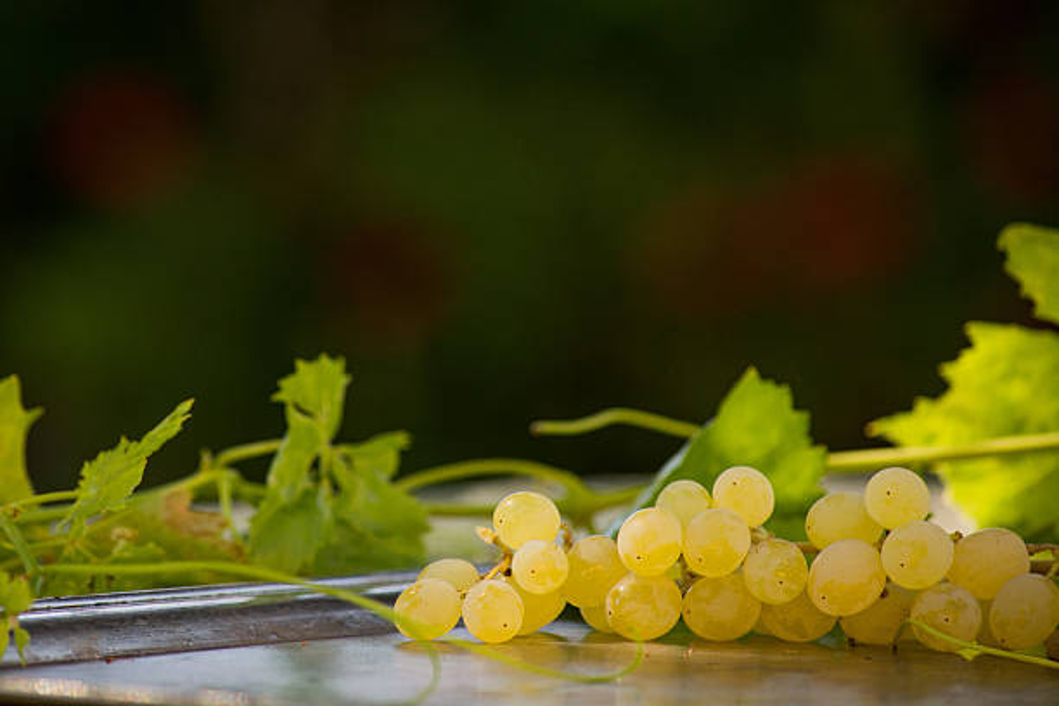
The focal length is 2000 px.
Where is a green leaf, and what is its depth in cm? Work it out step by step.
Position in the image: (755, 445)
Edge pixels: (687, 443), (824, 459)
Size in the image = √((824 − 687)² + (459 − 443)²) = 138 px
True size ≈ 3.5 cm
Depth = focal length × true size ÷ size in the image = 2000 × 3.5 ÷ 138 = 50.7 cm
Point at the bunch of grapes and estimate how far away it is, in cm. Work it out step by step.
Position in the image: (748, 570)
Edge pixels: (421, 575), (1054, 585)
Size in the image = √((1054 − 421)² + (585 − 575)²) = 633 px
True size ≈ 14.0 cm
Depth = focal length × true size ÷ size in the image = 2000 × 14.0 ÷ 633 = 44.2 cm
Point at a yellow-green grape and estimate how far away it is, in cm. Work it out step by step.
Position in the image: (988, 561)
Edge pixels: (949, 578), (1025, 544)
Size in the image = √((1025 − 949)² + (578 − 544)²) = 83 px
True size ≈ 1.8 cm
Depth = focal length × true size ÷ size in the image = 2000 × 1.8 ÷ 83 = 43.4 cm
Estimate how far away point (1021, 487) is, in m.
0.595
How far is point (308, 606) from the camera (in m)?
0.456
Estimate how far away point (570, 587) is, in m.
0.452
